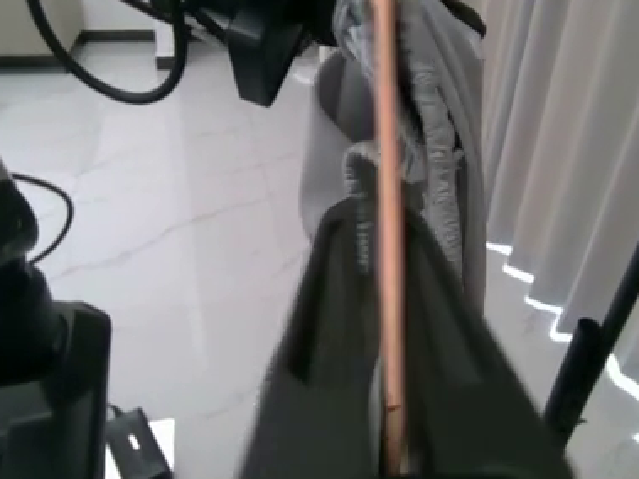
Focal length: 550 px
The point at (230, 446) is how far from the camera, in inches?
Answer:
52.2 in
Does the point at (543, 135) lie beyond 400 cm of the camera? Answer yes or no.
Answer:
no
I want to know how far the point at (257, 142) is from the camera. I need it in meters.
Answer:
2.763 m
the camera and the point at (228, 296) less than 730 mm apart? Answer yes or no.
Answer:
no
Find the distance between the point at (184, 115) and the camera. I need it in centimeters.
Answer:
301.6 cm
